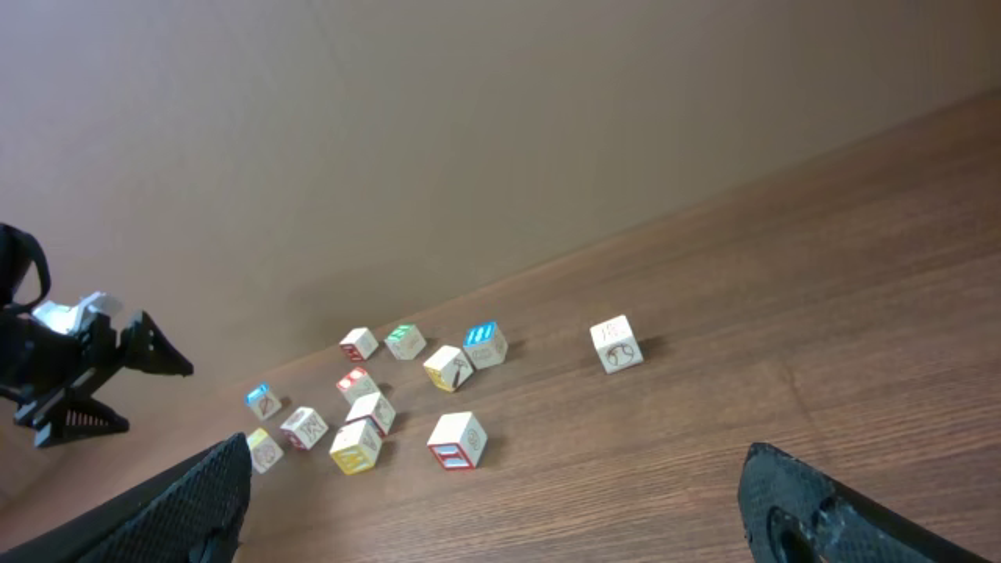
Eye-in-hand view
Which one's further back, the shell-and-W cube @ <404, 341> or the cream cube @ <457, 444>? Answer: The shell-and-W cube sits farther back.
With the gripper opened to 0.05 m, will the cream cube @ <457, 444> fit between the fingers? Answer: yes
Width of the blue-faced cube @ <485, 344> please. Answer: 0.035 m
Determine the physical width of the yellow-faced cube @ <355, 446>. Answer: I'd say 0.041 m.
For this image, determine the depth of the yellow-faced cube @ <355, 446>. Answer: 0.423 m from the camera.
